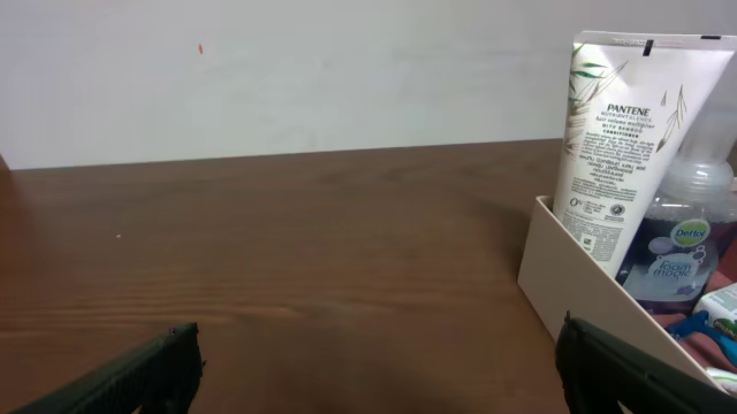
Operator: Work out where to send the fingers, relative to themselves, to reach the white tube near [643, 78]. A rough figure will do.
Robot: Right 15cm, up 5cm, forward 15cm.
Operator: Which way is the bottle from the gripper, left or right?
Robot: Right.
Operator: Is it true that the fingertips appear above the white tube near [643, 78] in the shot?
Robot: No.
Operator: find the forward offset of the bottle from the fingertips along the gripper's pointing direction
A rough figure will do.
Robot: 16cm.
